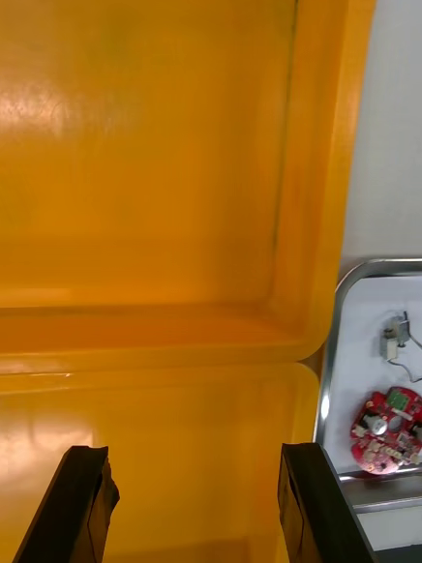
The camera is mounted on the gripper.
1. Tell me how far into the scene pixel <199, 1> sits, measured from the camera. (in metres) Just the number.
0.248
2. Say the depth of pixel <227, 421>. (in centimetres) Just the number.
34.9
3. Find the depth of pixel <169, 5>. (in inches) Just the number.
9.7
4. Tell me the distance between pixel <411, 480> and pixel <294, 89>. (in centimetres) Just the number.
39.4
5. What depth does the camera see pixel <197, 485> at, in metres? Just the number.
0.365
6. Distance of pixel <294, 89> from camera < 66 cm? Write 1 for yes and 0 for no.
1
